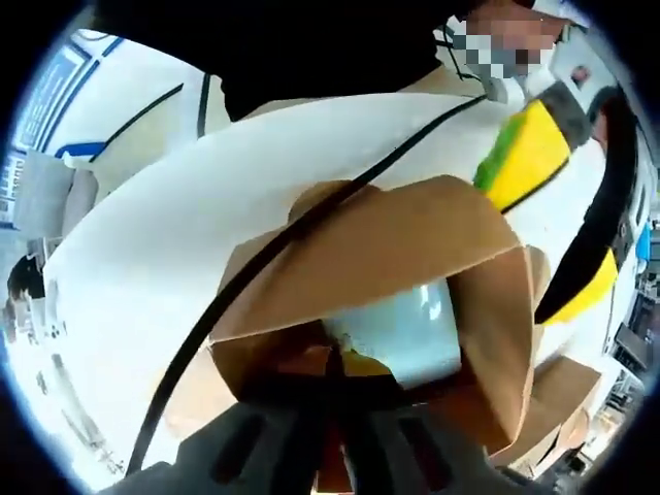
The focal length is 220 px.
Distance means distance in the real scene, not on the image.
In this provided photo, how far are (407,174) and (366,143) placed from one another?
35 millimetres

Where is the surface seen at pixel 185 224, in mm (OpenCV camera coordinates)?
(-112, -18, 135)

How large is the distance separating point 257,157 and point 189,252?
0.278 feet

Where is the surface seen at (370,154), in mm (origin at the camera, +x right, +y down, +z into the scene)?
(25, -63, 134)

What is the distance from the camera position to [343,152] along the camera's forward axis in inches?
5.30

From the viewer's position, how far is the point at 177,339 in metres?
0.13

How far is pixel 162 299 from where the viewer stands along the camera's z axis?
0.13m

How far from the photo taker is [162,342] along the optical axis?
0.13m

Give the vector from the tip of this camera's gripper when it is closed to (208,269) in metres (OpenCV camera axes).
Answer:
(-0.099, -0.041, 0.006)

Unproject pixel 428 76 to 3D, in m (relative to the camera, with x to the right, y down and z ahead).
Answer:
(0.149, -0.272, 0.238)

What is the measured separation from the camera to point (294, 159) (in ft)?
0.44

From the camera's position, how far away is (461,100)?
13.3cm

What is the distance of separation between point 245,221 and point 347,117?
0.333 feet

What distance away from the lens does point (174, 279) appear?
0.440ft

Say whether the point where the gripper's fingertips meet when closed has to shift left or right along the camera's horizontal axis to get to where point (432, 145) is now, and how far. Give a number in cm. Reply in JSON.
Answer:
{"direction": "right", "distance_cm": 6.0}

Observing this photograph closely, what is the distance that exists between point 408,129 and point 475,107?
0.275 feet

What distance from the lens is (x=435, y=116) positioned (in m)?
0.13

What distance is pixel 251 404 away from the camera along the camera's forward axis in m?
0.06

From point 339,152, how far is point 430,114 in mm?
81

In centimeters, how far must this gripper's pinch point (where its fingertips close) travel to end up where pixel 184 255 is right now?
13.3
